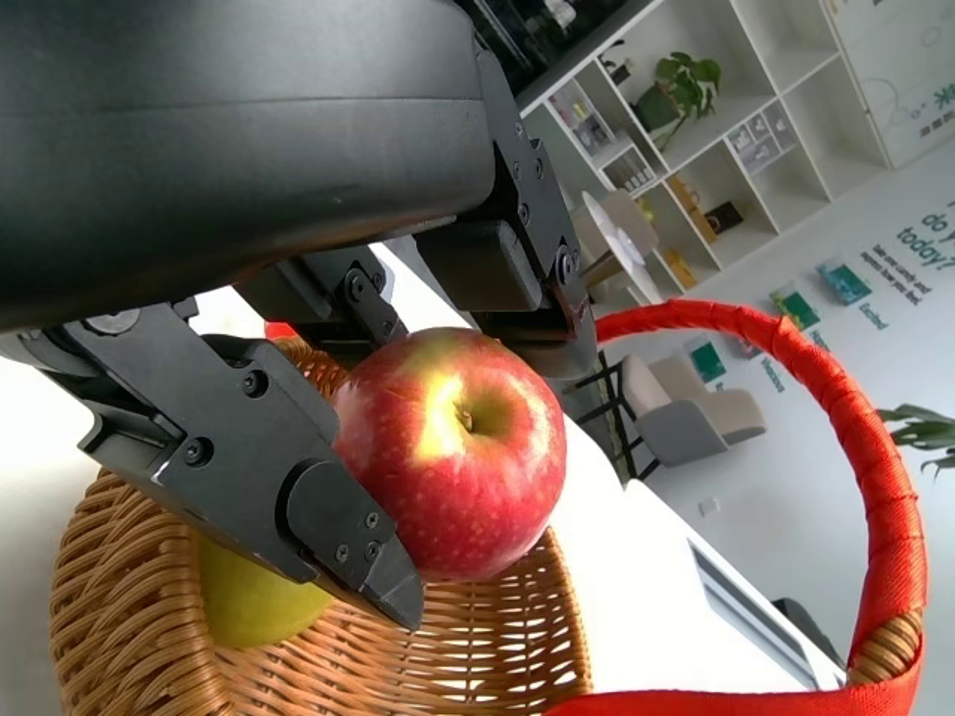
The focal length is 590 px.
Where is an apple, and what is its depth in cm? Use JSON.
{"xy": [455, 472], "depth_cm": 13.4}
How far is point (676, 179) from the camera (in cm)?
387.1
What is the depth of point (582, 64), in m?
3.35
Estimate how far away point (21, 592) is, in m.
0.19
